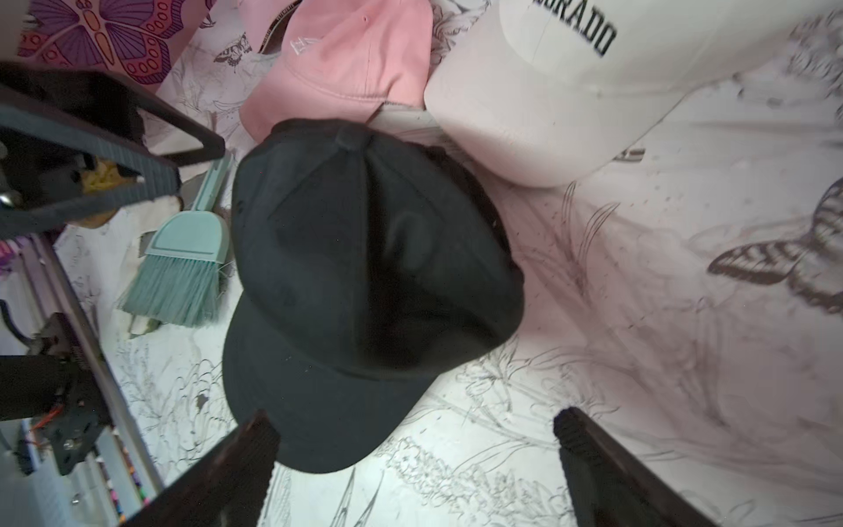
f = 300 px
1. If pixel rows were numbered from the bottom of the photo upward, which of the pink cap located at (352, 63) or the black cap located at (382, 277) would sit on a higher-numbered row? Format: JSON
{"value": "the pink cap"}
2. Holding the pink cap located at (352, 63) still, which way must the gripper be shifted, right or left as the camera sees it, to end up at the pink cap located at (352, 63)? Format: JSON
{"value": "left"}
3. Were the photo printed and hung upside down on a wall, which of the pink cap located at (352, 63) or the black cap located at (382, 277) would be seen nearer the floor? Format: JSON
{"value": "the pink cap"}
